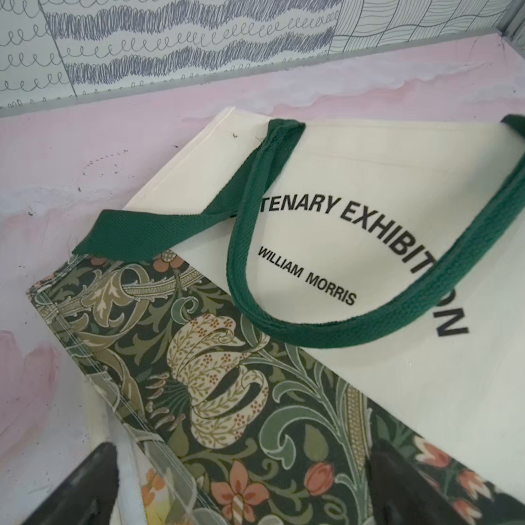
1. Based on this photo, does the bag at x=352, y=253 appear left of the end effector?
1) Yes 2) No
2
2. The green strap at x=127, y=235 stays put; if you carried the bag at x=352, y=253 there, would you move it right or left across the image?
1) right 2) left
2
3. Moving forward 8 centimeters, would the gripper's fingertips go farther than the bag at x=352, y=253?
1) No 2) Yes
1
